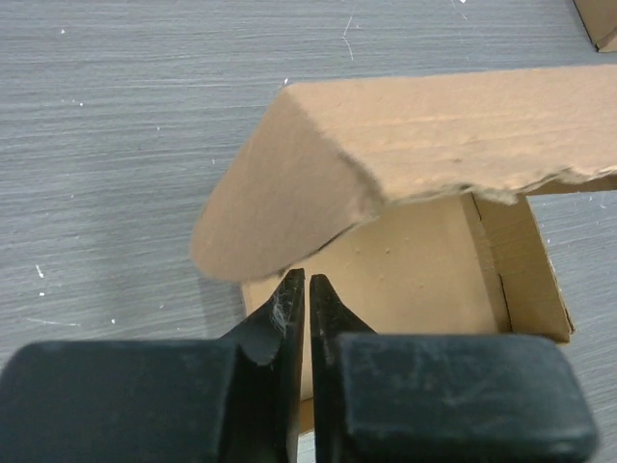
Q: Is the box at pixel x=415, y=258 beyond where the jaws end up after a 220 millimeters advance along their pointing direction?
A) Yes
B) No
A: B
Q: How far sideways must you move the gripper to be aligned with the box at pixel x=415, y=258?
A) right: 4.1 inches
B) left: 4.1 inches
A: A
